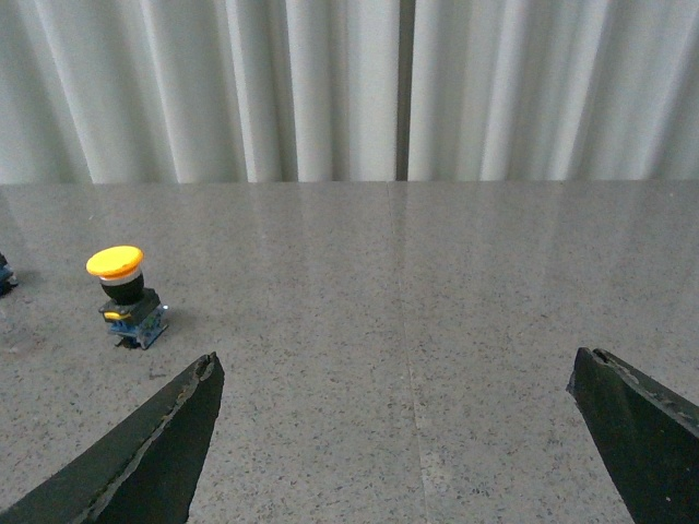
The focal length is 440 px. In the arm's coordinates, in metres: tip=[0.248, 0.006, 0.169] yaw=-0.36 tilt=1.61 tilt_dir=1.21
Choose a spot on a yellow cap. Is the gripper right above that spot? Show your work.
Yellow cap: pixel (115, 262)
Spot straight below the gripper: below the picture
Gap right in the picture ≈ -0.184 m
Gap up in the picture ≈ 0.206 m
Picture right, in the arm's axes = (cos(yaw), sin(yaw)) = (cos(-0.36), sin(-0.36)) = (0.936, -0.352)
Picture up, in the arm's axes = (-sin(yaw), cos(yaw)) = (0.352, 0.936)
Move = gap right * picture right + gap up * picture up = -0.184 * (0.936, -0.352) + 0.206 * (0.352, 0.936) = (-0.100, 0.258) m
New position = tip + move = (0.248, 0.006) + (-0.100, 0.258) = (0.148, 0.264) m
Distance to move = sqrt((-0.100)^2 + 0.258^2) = 0.277 m
Lined up (within 0.02 m)? 0.277 >= 0.02, so no
